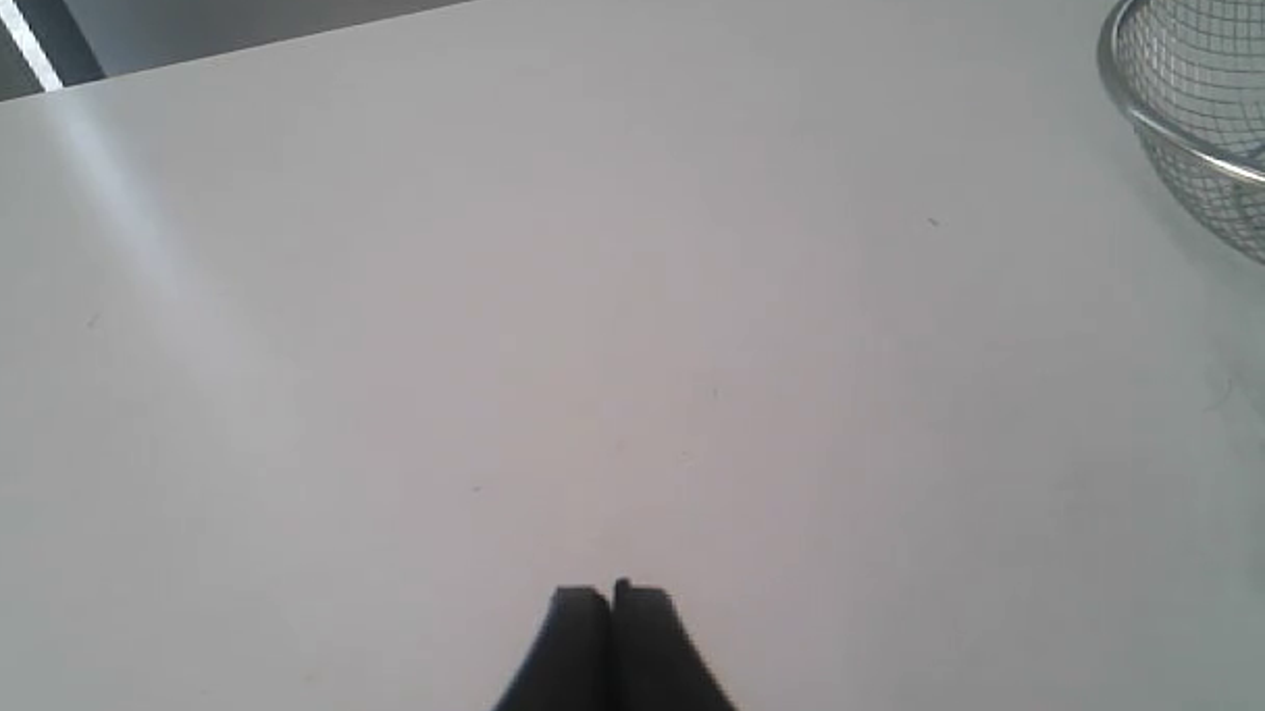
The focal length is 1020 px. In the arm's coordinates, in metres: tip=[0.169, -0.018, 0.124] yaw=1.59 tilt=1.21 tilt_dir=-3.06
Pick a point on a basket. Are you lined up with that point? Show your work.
Basket: pixel (1197, 82)
Going straight down, the gripper lands: below the picture
Gap right in the picture ≈ 0.220 m
Gap up in the picture ≈ 0.317 m
Picture right, in the arm's axes = (cos(yaw), sin(yaw)) = (cos(1.59), sin(1.59)) = (-0.019, 1.000)
Picture up, in the arm's axes = (-sin(yaw), cos(yaw)) = (-1.000, -0.019)
Move = gap right · picture right + gap up · picture up = 0.220 · (-0.019, 1.000) + 0.317 · (-1.000, -0.019) = (-0.321, 0.214) m
Goal = tip + move = (0.169, -0.018) + (-0.321, 0.214) = (-0.152, 0.196) m
Length of the move = √((-0.321)² + 0.214²) = 0.386 m
Lined up (within 0.02 m)? 0.386 ≥ 0.02, so no
